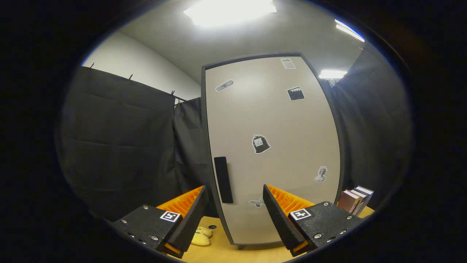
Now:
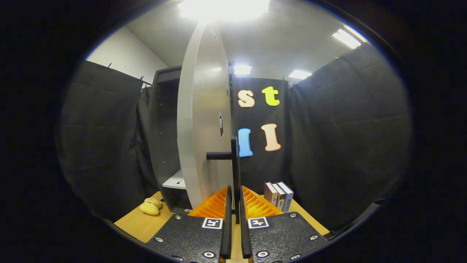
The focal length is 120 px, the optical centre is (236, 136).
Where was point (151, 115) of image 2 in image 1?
[198, 134]
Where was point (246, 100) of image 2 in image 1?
hidden
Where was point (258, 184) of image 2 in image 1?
hidden
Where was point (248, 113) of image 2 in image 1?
hidden
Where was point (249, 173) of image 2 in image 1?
hidden
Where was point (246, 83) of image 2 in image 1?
hidden
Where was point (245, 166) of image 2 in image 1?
hidden
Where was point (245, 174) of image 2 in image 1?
hidden
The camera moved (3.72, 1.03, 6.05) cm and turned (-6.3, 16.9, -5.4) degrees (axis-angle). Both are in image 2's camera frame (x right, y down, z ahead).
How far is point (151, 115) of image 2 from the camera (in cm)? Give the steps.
Match in image 1: (198, 134)
Lens distortion: too large to triangulate
Estimated depth ~ 44.1 cm
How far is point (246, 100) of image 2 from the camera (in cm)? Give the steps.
Match in image 1: hidden, so can't triangulate
Estimated depth ~ 129.0 cm
